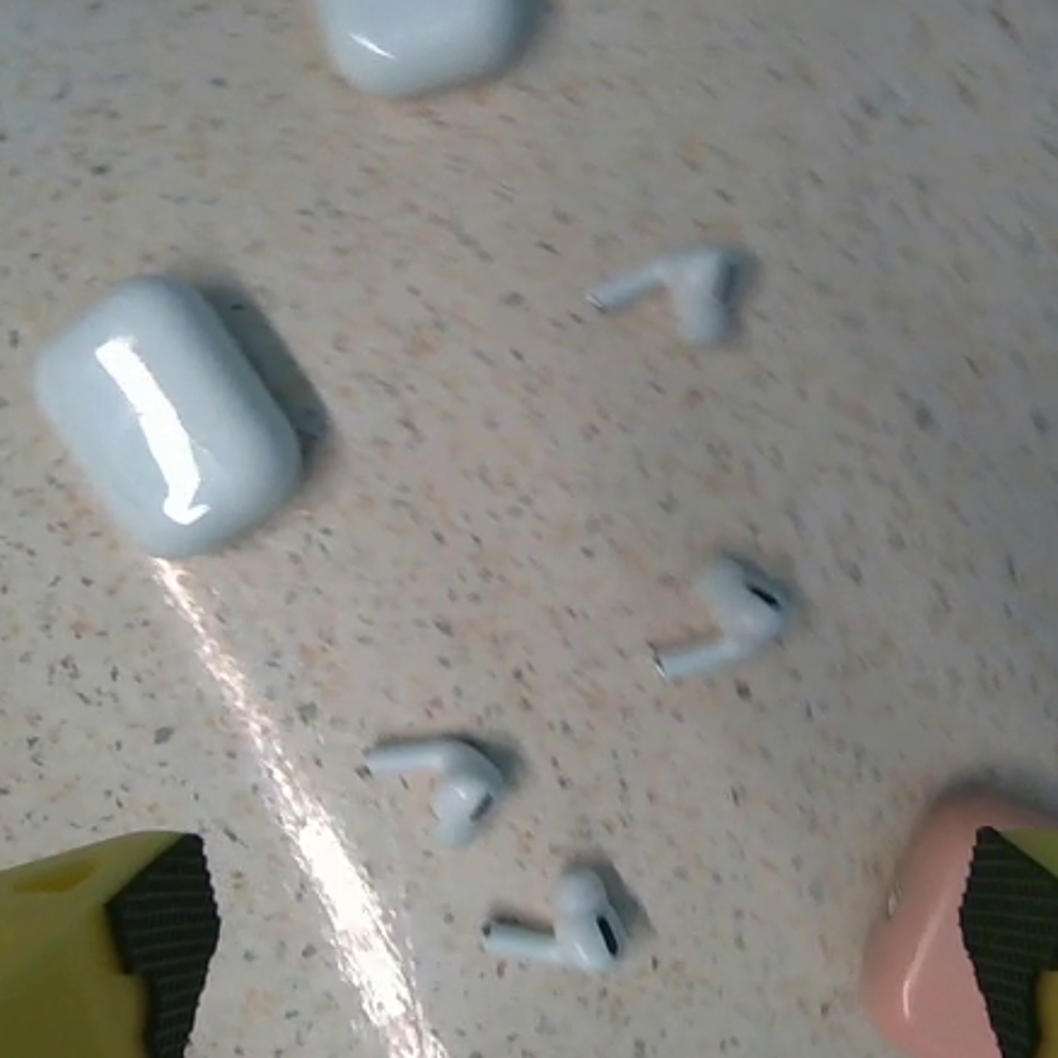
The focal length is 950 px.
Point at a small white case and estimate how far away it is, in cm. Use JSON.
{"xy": [160, 407], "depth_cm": 20.3}
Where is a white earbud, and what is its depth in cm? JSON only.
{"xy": [469, 783], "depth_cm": 20.7}
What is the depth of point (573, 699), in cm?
21.9
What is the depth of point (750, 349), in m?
0.215
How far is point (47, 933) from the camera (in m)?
0.069
